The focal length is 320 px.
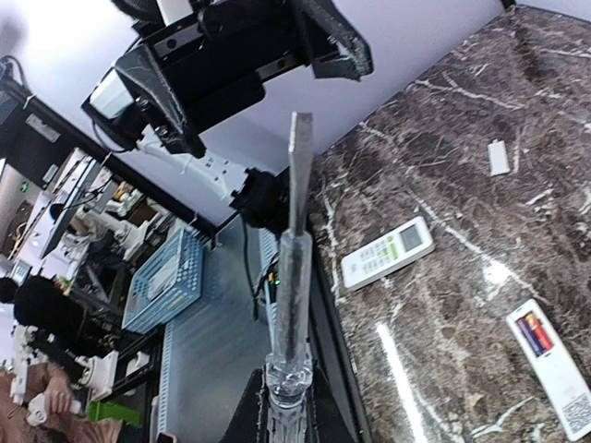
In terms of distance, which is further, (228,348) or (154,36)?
(228,348)

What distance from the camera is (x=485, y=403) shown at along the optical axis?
0.238 meters

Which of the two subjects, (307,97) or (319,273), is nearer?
(319,273)

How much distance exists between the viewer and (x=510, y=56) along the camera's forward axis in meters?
0.439

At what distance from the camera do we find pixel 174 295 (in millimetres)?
711

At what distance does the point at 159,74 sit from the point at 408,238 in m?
0.369

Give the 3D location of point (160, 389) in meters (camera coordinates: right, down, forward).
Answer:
(-0.300, 0.396, 0.640)

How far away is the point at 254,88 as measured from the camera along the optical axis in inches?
7.24

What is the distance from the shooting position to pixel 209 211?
32.66 inches

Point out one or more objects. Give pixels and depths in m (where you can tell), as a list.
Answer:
- darker battery (530,335): 0.228 m
- remote (563,388)

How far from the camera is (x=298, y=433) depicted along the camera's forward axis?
0.200 ft

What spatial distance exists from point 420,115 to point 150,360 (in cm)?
85.7

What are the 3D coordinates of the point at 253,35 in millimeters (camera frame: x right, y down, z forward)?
(-20, -114, 170)

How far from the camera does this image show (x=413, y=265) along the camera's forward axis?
39.5cm

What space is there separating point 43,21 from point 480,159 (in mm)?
879

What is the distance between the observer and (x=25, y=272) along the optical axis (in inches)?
97.16

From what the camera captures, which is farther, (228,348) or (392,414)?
(228,348)

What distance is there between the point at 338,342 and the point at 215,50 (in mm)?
379
